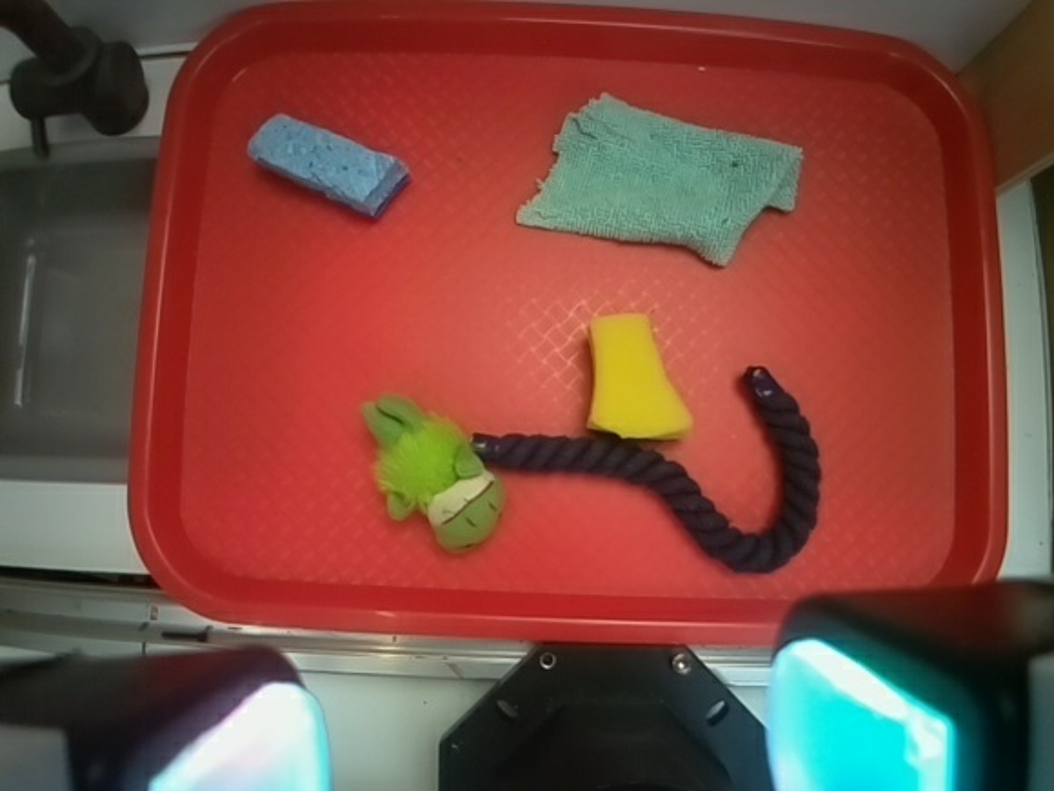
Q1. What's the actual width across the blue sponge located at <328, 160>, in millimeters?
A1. 29 millimeters.

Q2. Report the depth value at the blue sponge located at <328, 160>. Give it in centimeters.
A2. 26.6 centimeters.

